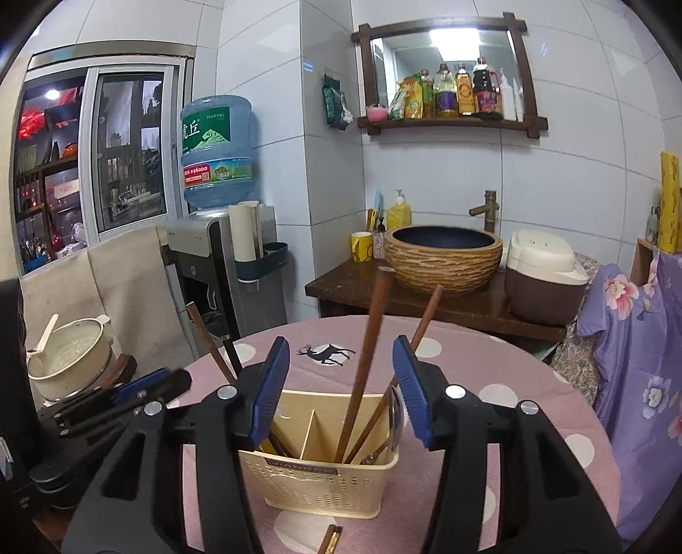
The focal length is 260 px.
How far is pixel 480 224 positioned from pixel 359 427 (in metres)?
0.952

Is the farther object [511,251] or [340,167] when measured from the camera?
[340,167]

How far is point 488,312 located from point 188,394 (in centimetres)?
69.6

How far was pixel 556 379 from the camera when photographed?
1.094 feet

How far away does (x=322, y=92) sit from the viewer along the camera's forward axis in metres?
0.762

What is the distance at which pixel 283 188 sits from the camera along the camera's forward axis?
2.785 ft

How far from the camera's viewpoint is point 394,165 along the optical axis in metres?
1.023

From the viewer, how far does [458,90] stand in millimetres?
707

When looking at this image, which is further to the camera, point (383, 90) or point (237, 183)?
point (383, 90)

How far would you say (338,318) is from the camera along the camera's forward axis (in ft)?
2.082

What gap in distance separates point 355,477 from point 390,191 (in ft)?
3.511

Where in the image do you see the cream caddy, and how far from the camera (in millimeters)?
(320, 482), 157 millimeters

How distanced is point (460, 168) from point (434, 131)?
0.182 m

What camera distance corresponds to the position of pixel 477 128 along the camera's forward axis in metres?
0.792

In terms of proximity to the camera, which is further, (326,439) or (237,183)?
(237,183)

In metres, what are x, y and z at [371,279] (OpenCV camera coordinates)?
(0.096, 0.014, 0.864)

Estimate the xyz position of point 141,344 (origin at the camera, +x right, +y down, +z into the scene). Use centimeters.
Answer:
(-78.3, 27.0, 77.6)

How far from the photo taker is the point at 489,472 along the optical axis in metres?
0.220
